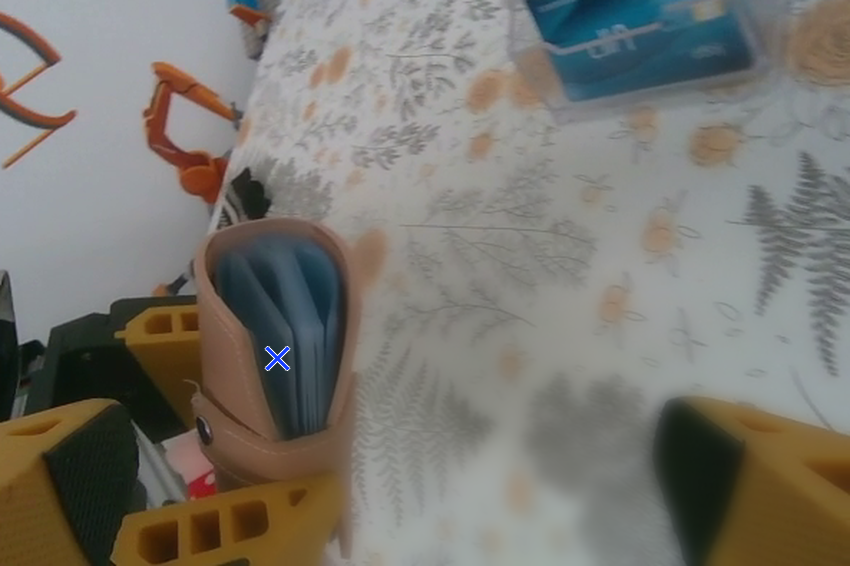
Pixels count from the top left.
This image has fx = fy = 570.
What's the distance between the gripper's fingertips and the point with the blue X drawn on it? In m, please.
The Euclidean distance from the gripper fingertips to the point with the blue X drawn on it is 0.071 metres.

